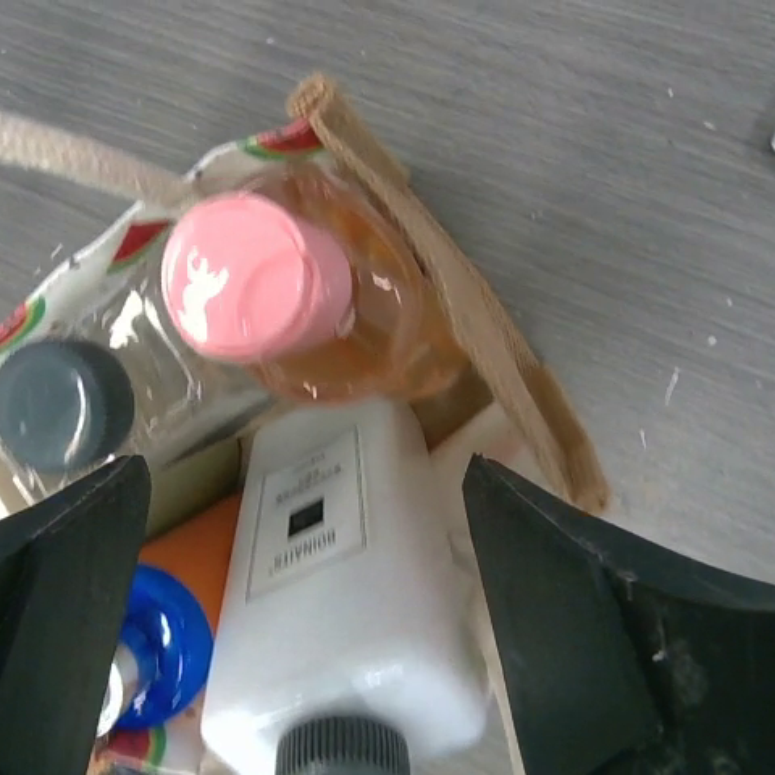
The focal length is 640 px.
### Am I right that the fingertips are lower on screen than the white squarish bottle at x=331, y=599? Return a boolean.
False

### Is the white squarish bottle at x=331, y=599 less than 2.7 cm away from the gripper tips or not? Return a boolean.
False

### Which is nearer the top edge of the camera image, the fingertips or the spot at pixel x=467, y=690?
The fingertips

